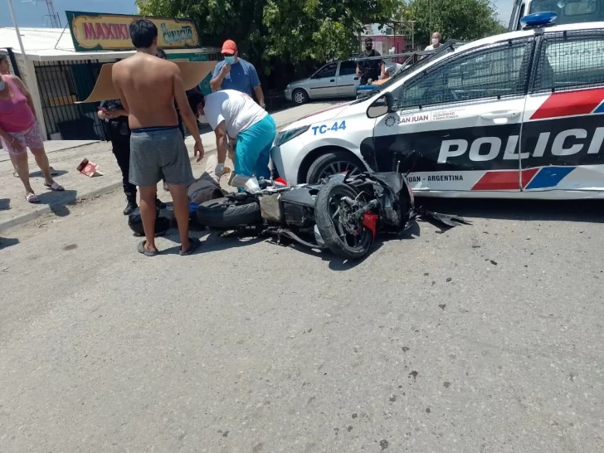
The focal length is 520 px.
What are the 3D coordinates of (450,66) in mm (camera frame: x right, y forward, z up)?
(1323, 4637, 1426)

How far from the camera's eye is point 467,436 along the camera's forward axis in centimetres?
231

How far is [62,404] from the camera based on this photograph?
9.26 feet

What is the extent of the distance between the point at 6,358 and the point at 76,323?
0.49 m

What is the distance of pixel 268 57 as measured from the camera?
58.6 feet

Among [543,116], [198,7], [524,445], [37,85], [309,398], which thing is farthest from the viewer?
[198,7]

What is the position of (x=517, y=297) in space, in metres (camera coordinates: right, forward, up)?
(1.41, 3.40, -0.46)

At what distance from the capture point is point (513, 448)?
7.31 feet

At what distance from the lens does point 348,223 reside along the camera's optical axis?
4.15m

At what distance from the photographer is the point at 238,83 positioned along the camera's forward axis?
6.75 metres

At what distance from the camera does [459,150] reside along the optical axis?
4.59 metres

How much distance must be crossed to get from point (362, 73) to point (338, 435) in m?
9.85

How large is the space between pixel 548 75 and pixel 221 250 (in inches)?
124

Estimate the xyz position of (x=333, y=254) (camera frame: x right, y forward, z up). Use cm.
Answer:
(27, 434, -23)

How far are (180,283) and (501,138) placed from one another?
9.62 ft

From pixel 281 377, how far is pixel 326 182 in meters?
2.17

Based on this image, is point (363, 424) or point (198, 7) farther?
point (198, 7)

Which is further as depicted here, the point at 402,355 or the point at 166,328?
the point at 166,328

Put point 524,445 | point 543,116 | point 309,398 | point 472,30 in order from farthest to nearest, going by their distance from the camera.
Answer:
point 472,30, point 543,116, point 309,398, point 524,445

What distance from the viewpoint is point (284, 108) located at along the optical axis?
779 inches

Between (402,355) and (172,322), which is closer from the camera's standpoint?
(402,355)

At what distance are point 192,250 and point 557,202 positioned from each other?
353 cm

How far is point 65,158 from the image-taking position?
32.4ft
